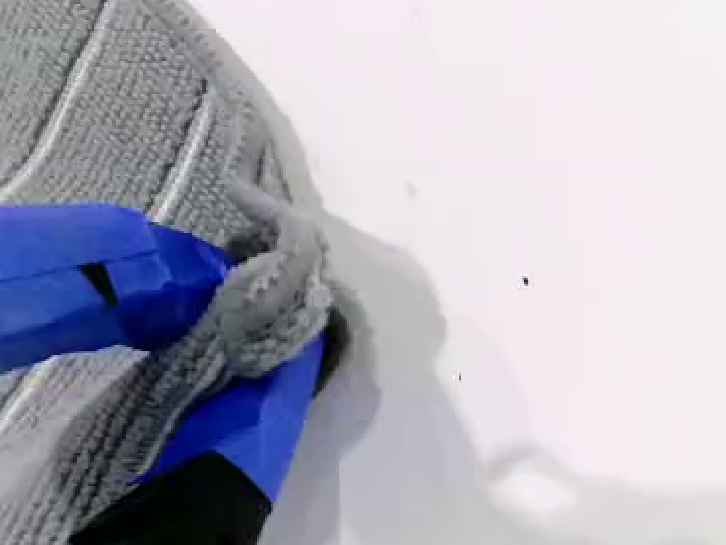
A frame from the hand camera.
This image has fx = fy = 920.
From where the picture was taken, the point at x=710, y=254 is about 122 mm away.
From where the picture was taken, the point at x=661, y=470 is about 127 mm away.
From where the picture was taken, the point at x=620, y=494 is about 130 mm away.
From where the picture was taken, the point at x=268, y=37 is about 155 mm away.
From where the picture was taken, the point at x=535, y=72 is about 132 mm away.
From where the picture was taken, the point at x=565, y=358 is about 132 mm away.
